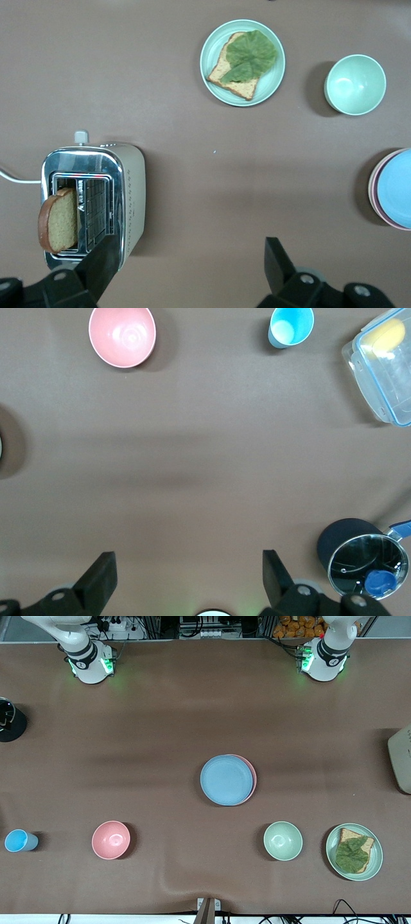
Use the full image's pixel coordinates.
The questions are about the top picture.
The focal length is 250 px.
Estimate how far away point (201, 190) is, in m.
0.625
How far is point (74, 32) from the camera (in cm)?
58.7
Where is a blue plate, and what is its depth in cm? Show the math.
Pixel: (398, 189)
Opposite edges: (394, 157), (394, 221)
Span in pixels = 221 - 157 = 64 px
Real span ≈ 15.3 cm
Depth = focal length · real span / span in pixels = 250 · 15.3 / 64 = 59.8 cm
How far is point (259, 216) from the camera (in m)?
0.632
